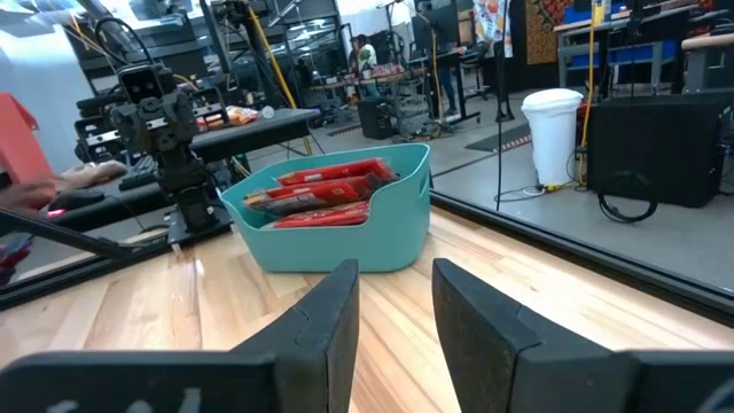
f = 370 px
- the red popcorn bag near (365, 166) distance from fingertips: 40.8 centimetres
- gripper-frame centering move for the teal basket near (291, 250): 10.5 centimetres left, 16.5 centimetres down
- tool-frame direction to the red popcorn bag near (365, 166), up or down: down
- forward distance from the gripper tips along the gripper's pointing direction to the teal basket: 33.6 centimetres
